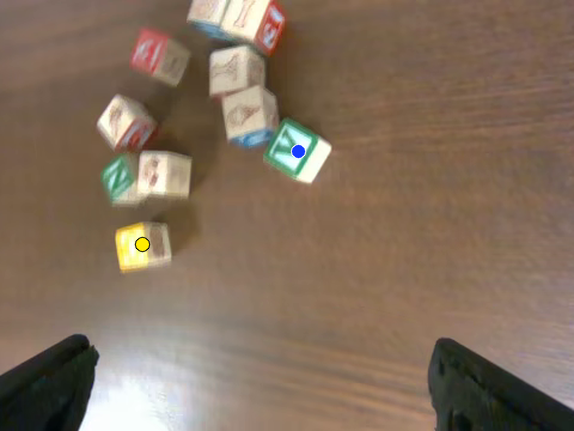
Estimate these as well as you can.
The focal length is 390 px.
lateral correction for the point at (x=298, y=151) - Right
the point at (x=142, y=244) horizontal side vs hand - Left
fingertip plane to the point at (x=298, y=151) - 17.3cm
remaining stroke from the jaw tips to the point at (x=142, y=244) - 19.5cm
